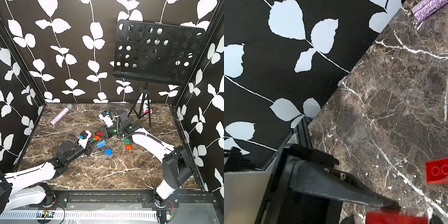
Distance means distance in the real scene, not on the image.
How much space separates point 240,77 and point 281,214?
1.797 feet

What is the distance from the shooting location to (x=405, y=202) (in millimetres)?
287

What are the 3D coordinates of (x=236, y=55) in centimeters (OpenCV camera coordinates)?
(-25.0, -13.8, 59.0)

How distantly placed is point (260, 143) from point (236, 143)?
0.066m

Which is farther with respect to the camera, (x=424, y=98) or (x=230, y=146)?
(x=230, y=146)

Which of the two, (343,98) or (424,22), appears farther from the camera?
(343,98)

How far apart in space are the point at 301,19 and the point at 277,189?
19.89 inches

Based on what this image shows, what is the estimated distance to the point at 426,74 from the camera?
356 mm

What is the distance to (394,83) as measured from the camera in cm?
42.4

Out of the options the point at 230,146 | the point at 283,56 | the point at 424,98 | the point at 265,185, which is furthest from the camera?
the point at 230,146

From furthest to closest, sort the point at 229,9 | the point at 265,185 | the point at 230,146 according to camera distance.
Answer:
1. the point at 230,146
2. the point at 229,9
3. the point at 265,185

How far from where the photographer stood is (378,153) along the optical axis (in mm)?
380

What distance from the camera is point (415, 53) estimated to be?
405 millimetres

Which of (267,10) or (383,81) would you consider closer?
(383,81)

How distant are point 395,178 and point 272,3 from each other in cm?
50.5

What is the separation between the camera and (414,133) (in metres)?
0.325

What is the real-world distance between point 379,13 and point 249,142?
0.608 metres

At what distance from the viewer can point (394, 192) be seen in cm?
31.2

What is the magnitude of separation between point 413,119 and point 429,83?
0.080 meters

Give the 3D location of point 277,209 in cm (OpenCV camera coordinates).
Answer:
(-4.1, 6.8, 14.9)

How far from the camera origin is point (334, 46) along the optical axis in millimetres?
617

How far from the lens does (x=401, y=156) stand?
328mm

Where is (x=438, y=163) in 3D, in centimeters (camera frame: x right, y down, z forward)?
(15.9, 7.6, 24.8)
